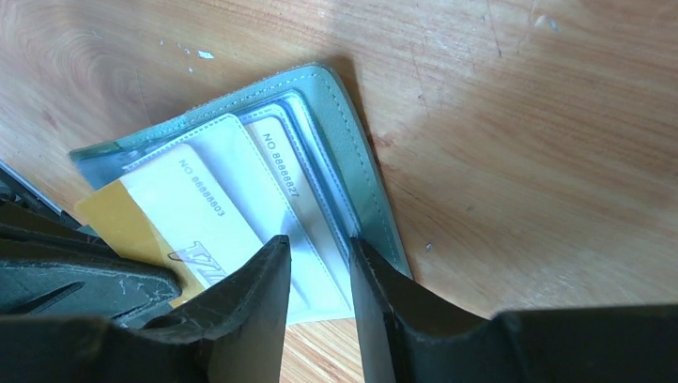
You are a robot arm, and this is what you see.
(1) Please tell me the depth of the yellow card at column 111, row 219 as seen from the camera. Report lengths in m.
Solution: 0.151
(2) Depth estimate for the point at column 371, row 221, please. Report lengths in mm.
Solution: 138
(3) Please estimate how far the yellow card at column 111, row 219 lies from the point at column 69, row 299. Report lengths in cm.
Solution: 3.8
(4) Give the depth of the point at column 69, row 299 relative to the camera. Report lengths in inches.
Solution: 6.1
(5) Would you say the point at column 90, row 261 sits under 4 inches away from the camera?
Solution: No
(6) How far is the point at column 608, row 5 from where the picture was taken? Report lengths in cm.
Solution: 7.9
